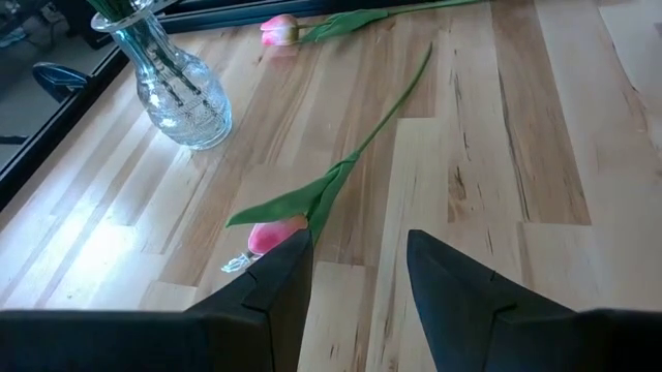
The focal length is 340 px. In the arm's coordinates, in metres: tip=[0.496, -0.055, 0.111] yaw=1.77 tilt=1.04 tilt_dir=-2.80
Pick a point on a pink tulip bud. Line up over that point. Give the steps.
Pink tulip bud: pixel (272, 233)
Spot straight below the gripper: (396, 342)
Offset right in the picture: about -0.074 m
Offset up in the picture: about 0.067 m
Picture right, in the arm's axes = (cos(yaw), sin(yaw)) = (cos(1.77), sin(1.77)) = (-0.198, 0.980)
Picture up, in the arm's axes = (-sin(yaw), cos(yaw)) = (-0.980, -0.198)
Move = offset right * picture right + offset up * picture up = -0.074 * (-0.198, 0.980) + 0.067 * (-0.980, -0.198) = (-0.051, -0.086) m
Goal = tip + move = (0.496, -0.055) + (-0.051, -0.086) = (0.445, -0.141) m
Length of the move = sqrt((-0.051)^2 + (-0.086)^2) = 0.100 m
Lined up before the move (within 0.02 m)? 0.100 >= 0.02, so no
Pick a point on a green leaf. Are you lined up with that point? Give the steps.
Green leaf: pixel (343, 22)
Spot straight below the gripper: (396, 342)
Offset right in the picture: about -0.019 m
Offset up in the picture: about 0.356 m
Picture right, in the arm's axes = (cos(yaw), sin(yaw)) = (cos(1.77), sin(1.77)) = (-0.198, 0.980)
Picture up, in the arm's axes = (-sin(yaw), cos(yaw)) = (-0.980, -0.198)
Move = offset right * picture right + offset up * picture up = -0.019 * (-0.198, 0.980) + 0.356 * (-0.980, -0.198) = (-0.345, -0.089) m
Goal = tip + move = (0.496, -0.055) + (-0.345, -0.089) = (0.151, -0.144) m
Length of the move = sqrt((-0.345)^2 + (-0.089)^2) = 0.356 m
Lined up (within 0.02 m)? 0.356 >= 0.02, so no
